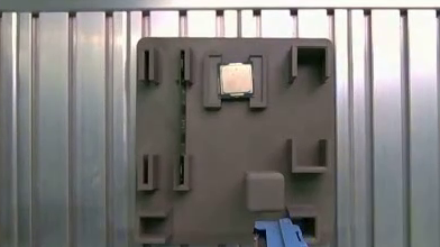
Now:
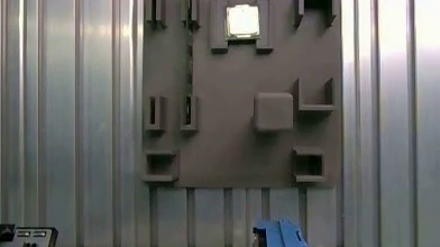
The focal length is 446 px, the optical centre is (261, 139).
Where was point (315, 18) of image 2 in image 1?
[309, 74]
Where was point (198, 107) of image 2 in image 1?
[191, 166]
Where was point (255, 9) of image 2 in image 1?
[248, 67]
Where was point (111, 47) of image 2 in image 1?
[104, 102]
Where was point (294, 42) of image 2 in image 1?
[288, 98]
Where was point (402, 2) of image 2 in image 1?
[396, 57]
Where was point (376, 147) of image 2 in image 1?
[370, 203]
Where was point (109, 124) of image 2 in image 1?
[102, 180]
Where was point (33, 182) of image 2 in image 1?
[26, 238]
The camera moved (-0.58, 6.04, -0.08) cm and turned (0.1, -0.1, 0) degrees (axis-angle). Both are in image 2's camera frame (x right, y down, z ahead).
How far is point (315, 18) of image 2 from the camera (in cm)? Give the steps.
In image 1: (309, 74)
Lens distortion: small
Without the rotation = (309, 74) rotated by (-0.1, 0.1, 0) degrees = (310, 75)
Shift in y = 75 − 18 = 57 px
Pixels from centre = 75 − 139 = -64 px
Depth = (focal length × move down − pixels from centre × move ahead) ÷ shift = (446 × 6.04 − (-64) × (-0.08)) ÷ 57 = (2693.84 − 5.12) ÷ 57 = 2688.72 ÷ 57 = 47.2 cm
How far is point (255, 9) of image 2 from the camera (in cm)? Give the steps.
In image 1: (248, 67)
Lens distortion: small
Without the rotation = (248, 67) rotated by (-0.1, 0.1, 0) degrees = (249, 68)
Shift in y = 68 − 9 = 59 px
Pixels from centre = 68 − 139 = -71 px
Depth = (focal length × move down − pixels from centre × move ahead) ÷ shift = (446 × 6.04 − (-71) × (-0.08)) ÷ 59 = (2693.84 − 5.68) ÷ 59 = 2688.16 ÷ 59 = 45.6 cm
